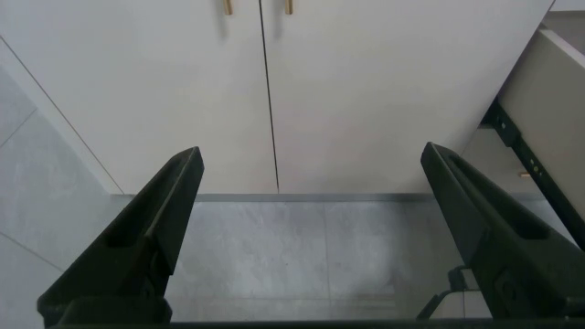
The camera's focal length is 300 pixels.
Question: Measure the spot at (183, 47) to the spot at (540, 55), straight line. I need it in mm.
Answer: Estimated: 579 mm.

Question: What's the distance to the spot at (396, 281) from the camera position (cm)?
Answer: Roughly 77.1 cm.

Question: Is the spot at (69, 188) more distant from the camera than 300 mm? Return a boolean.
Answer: true

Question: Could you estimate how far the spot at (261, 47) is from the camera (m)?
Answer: Roughly 0.484 m from the viewpoint.

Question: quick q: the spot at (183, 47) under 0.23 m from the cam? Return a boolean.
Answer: false

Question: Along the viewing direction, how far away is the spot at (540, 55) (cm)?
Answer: It's about 47.6 cm away.

